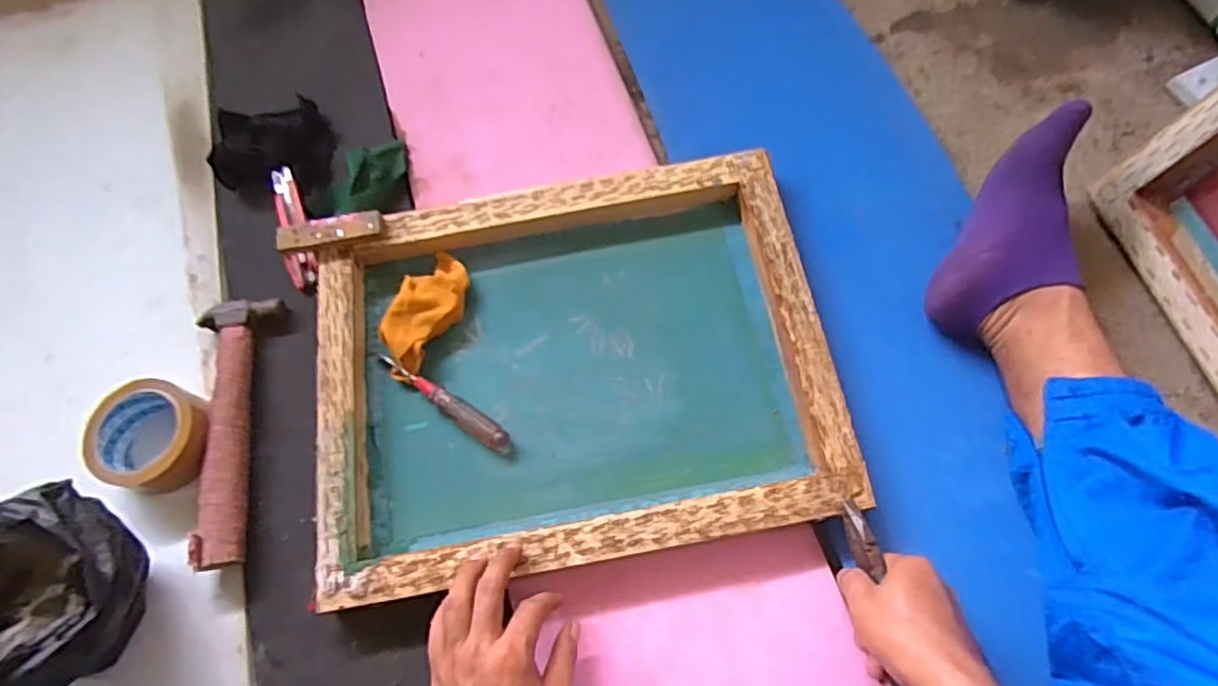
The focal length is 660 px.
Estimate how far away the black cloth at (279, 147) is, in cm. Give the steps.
Opposite edges: (211, 147), (336, 147)
Real size across the line of sight ≈ 14.3 cm
Size in the image = 336 - 211 = 125 px
Depth = focal length × real size / size in the image = 660 × 14.3 / 125 = 75.5 cm
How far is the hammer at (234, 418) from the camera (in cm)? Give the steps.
Opposite edges: (245, 299), (198, 571)
Real size across the line of sight ≈ 26.1 cm
Size in the image = √((245 - 198)² + (571 - 299)²) = 276 px
Depth = focal length × real size / size in the image = 660 × 26.1 / 276 = 62.4 cm
